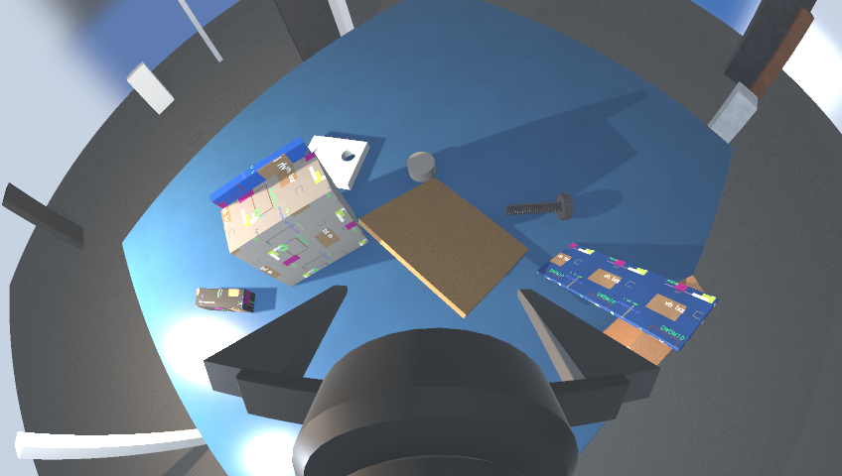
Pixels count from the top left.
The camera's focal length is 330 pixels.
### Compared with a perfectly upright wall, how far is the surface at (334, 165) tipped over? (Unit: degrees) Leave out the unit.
90

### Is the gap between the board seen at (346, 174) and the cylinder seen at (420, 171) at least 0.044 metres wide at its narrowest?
Yes

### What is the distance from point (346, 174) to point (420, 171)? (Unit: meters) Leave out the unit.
0.122

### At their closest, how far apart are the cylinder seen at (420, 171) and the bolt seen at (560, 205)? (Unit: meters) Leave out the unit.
0.122

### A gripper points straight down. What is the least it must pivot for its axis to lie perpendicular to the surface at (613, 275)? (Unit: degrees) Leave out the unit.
49

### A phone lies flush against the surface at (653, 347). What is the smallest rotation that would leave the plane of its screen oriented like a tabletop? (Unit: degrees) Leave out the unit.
0

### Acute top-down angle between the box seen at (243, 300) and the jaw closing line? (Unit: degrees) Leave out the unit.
2

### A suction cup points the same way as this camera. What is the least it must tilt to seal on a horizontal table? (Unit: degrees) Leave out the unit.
23

